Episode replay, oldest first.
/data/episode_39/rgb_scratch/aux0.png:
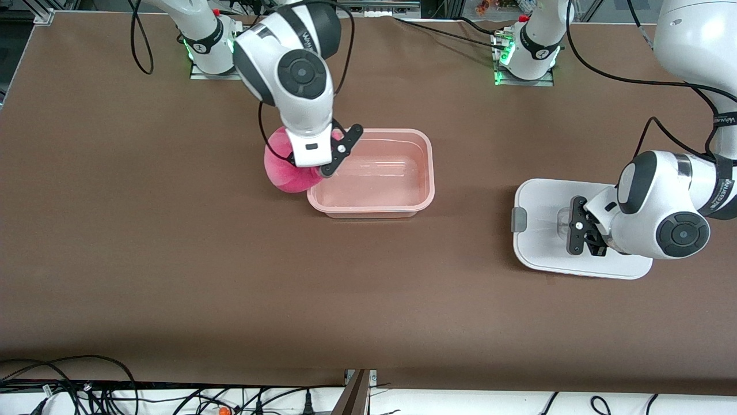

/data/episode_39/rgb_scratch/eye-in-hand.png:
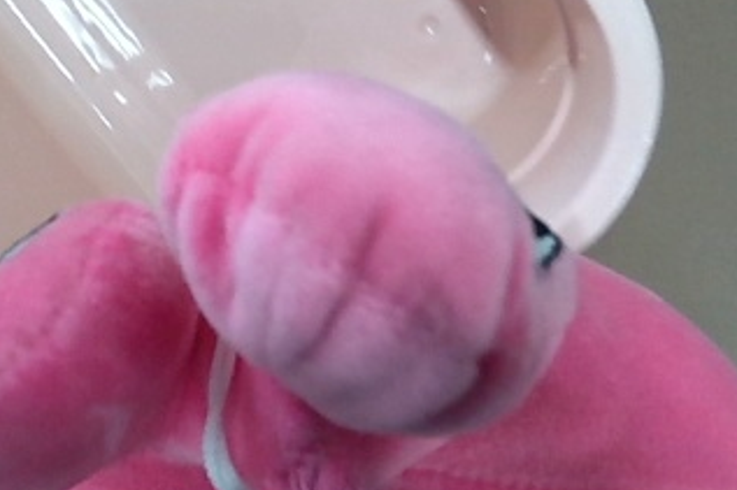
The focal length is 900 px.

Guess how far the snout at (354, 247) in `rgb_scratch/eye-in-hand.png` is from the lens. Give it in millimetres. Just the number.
119
